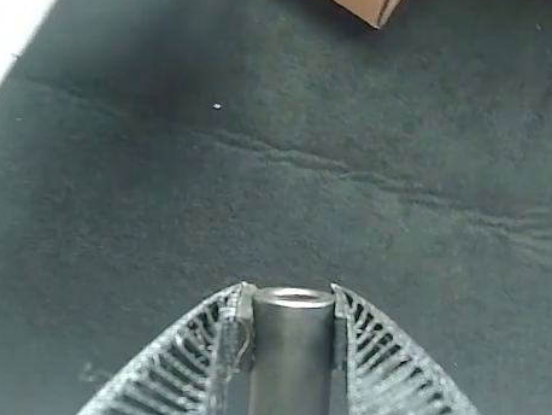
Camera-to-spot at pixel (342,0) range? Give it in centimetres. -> 34.0
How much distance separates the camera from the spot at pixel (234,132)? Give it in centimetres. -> 33.7
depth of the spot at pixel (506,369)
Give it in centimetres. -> 31.3
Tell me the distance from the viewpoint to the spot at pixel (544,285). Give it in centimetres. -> 32.2
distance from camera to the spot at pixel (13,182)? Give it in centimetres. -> 32.9
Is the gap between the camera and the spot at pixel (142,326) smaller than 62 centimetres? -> Yes.
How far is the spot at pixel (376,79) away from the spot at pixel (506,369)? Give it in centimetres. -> 19.2
